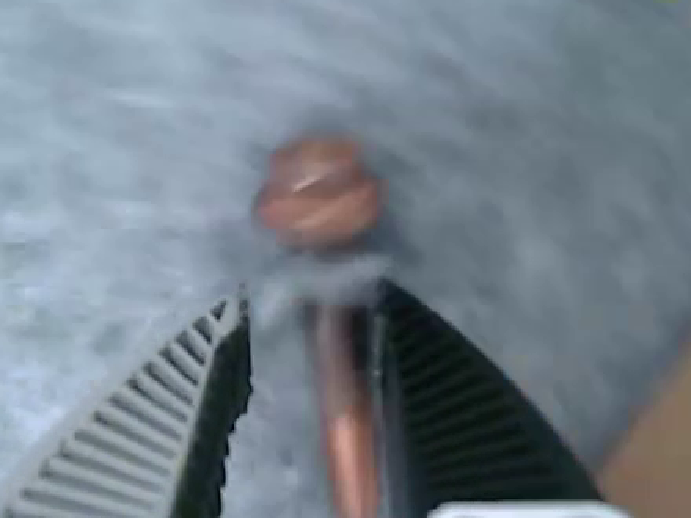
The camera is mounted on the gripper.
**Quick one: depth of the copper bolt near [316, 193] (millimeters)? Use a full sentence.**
The distance between the camera and the copper bolt near [316, 193] comes out to 107 millimetres.

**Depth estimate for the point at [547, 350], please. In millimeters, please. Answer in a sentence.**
The distance from the camera to the point at [547, 350] is 130 millimetres.

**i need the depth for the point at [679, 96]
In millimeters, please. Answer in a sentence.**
From the viewpoint of this photo, the point at [679, 96] is 112 millimetres away.

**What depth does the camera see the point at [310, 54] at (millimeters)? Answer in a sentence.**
In this image, the depth of the point at [310, 54] is roughly 106 millimetres.

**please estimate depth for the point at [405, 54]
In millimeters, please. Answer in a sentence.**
The picture puts the point at [405, 54] at a depth of 107 millimetres.

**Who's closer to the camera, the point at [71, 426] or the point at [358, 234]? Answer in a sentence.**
Of the point at [358, 234] and the point at [71, 426], the one nearer the lens is the point at [71, 426].

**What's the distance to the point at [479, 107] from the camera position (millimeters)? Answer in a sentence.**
Measured from the camera, the point at [479, 107] is 111 millimetres away.

